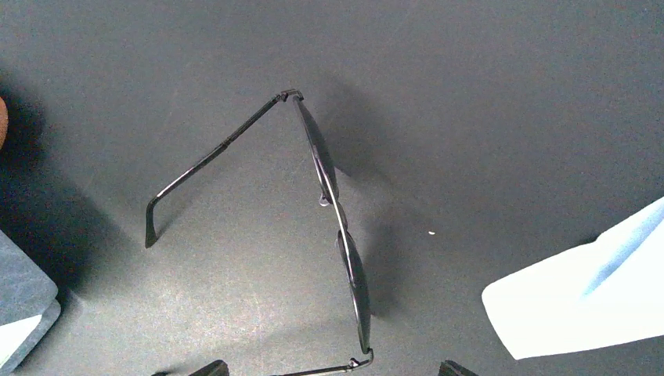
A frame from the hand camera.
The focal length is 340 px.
Please determine how far apart point x=407, y=202 and point x=301, y=247 are. Use inches. -> 2.8 inches
Checking: how far is point x=558, y=27 from point x=189, y=124? Use inches. -> 9.4 inches
I'd like the distance from the camera to point x=407, y=202. Use inches. -> 8.0 inches
